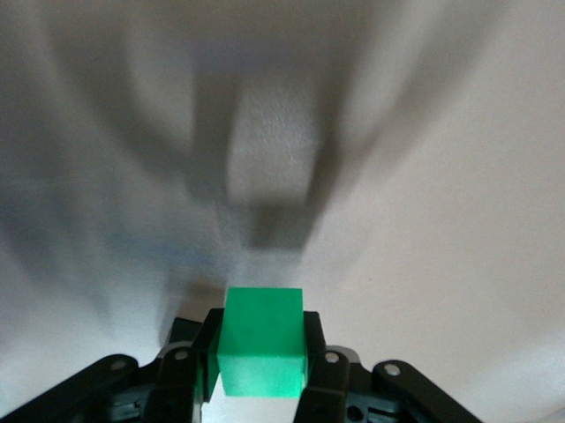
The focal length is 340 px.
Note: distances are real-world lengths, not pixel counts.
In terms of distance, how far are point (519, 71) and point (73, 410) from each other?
0.170 metres

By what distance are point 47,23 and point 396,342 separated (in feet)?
0.871

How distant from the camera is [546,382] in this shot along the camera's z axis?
11.61 inches

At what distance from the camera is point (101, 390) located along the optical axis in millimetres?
97

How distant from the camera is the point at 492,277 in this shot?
0.195m

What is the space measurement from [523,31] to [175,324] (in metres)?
0.244

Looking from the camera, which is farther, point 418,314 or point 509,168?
point 418,314

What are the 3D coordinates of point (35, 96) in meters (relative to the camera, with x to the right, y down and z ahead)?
(-0.094, -0.045, 0.127)

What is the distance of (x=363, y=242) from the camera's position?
17.9 centimetres

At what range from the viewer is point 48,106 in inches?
5.13

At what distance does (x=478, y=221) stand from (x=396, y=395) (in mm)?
103

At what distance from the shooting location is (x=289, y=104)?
0.126 meters

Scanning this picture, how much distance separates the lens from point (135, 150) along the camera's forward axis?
0.145 metres

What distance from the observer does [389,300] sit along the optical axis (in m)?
0.216

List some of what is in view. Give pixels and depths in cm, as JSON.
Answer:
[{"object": "green cube", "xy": [262, 345], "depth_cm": 12.4}]

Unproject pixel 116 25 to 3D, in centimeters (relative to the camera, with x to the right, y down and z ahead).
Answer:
(-5.4, -6.1, 10.8)

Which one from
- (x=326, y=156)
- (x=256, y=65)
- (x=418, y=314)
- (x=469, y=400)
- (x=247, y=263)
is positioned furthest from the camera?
(x=469, y=400)
